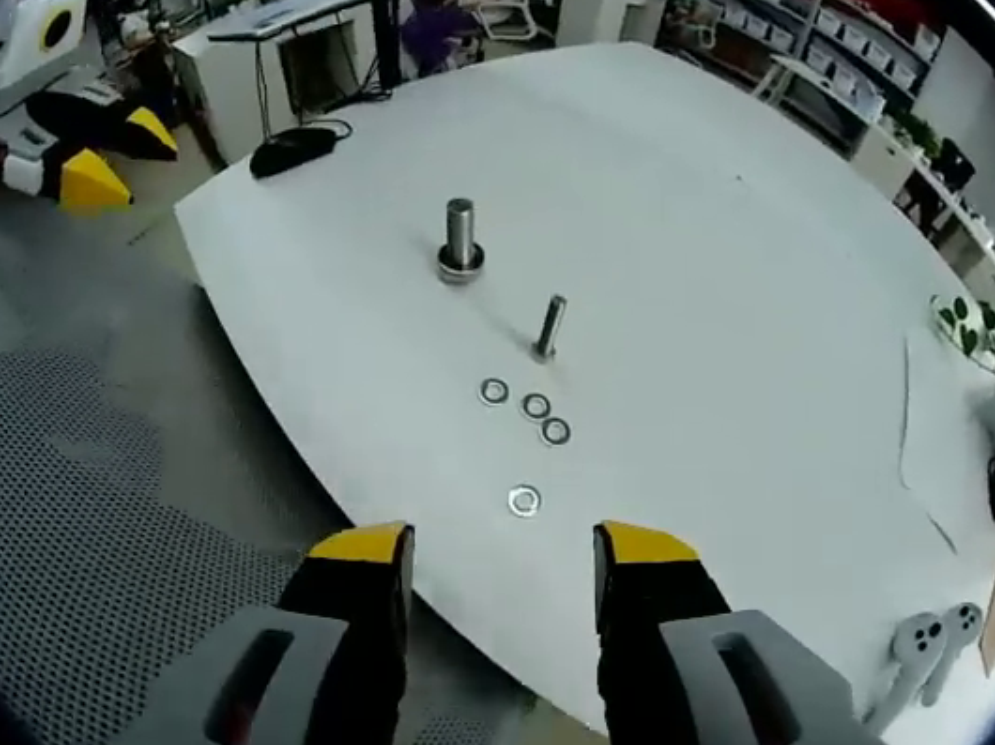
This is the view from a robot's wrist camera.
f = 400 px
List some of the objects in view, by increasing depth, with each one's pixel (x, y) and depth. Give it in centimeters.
1. metal washer: [522, 500], 22.0 cm
2. metal washer: [556, 432], 24.2 cm
3. metal washer: [535, 406], 25.2 cm
4. metal washer: [494, 391], 25.6 cm
5. small metal bolt: [543, 349], 26.4 cm
6. black computer mouse: [290, 149], 38.0 cm
7. white desk: [220, 77], 118.9 cm

